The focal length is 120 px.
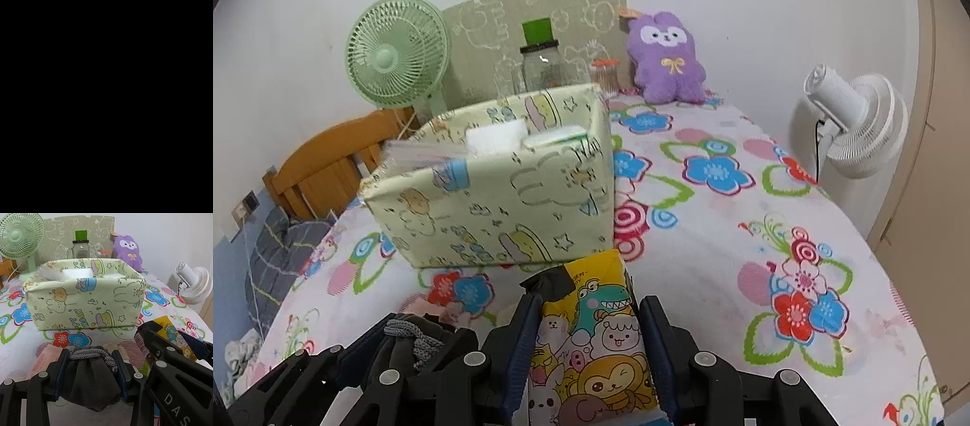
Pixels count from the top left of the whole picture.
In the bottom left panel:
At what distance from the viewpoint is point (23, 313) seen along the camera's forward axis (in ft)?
0.801

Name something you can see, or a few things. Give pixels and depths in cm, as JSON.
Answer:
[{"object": "fabric bin", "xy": [86, 303], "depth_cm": 18.3}, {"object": "dark drawstring pouch", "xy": [91, 379], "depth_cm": 8.1}]

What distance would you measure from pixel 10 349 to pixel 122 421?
216 millimetres

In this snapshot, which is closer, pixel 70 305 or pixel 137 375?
pixel 137 375

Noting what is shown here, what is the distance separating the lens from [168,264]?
0.708m

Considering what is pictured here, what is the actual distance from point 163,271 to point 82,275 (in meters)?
0.706

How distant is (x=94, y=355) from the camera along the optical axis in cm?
9.5

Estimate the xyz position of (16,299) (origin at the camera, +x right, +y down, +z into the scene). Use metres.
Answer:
(-0.275, -0.064, 0.296)

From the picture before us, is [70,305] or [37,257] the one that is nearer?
[70,305]

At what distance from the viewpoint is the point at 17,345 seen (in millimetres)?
174

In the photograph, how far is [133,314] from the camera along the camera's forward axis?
21.5 cm

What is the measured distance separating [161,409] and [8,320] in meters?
0.322

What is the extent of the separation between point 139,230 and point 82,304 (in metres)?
0.653

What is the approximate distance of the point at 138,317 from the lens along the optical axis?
0.222 meters

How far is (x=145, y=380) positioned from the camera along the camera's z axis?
2.70 inches

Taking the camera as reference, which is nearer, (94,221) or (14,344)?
(14,344)

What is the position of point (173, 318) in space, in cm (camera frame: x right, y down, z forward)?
(17.0, -0.3, 27.2)

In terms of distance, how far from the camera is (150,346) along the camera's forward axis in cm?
10.4
